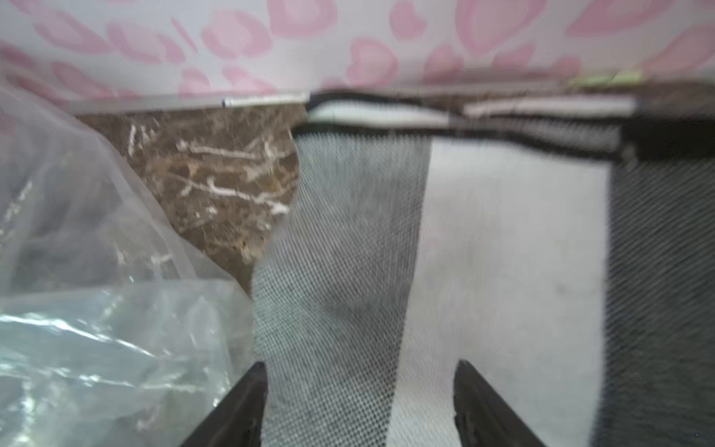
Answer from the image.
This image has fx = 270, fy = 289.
Input: Is it more than 60 cm from the camera to the spot at pixel <68, 175>?
a) No
b) Yes
Output: a) No
Input: Depth estimate for the spot at pixel <484, 60>, please.
a) 14.6 cm
b) 28.3 cm
Output: b) 28.3 cm
Input: Is the camera more than 5 cm away from the spot at pixel <433, 339>?
a) Yes
b) No
Output: a) Yes
Input: In terms of distance to the camera, which is greater: the spot at pixel <149, 220> or the spot at pixel <374, 293>?
a) the spot at pixel <149, 220>
b) the spot at pixel <374, 293>
Output: a) the spot at pixel <149, 220>
Input: Range to the spot at pixel <649, 294>?
a) 10.9 cm
b) 3.2 cm
c) 20.2 cm
d) 5.9 cm
Output: a) 10.9 cm
Input: what is distance of the spot at pixel <377, 255> to the camera
a) 13.2 cm
b) 24.3 cm
c) 7.2 cm
d) 3.9 cm
Output: a) 13.2 cm
